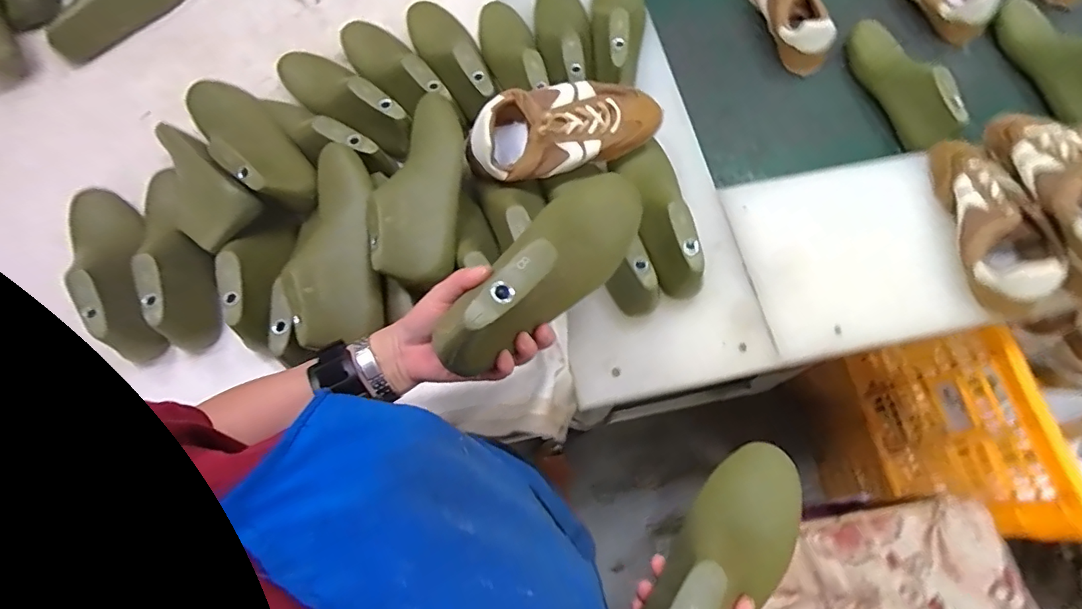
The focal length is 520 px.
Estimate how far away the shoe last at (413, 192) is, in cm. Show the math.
Endpoints: (431, 92), (409, 287)
Physical span ≈ 22.9 cm
Apparent span = √((431 - 409)² + (287 - 92)²) = 196 px
Depth = focal length × physical span / apparent span = 520 × 22.9 / 196 = 60.8 cm
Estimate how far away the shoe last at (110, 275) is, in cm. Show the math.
Endpoints: (92, 188), (128, 360)
Physical span ≈ 20.6 cm
Apparent span = √((128 - 92)² + (360 - 188)²) = 176 px
Depth = focal length × physical span / apparent span = 520 × 20.6 / 176 = 60.9 cm
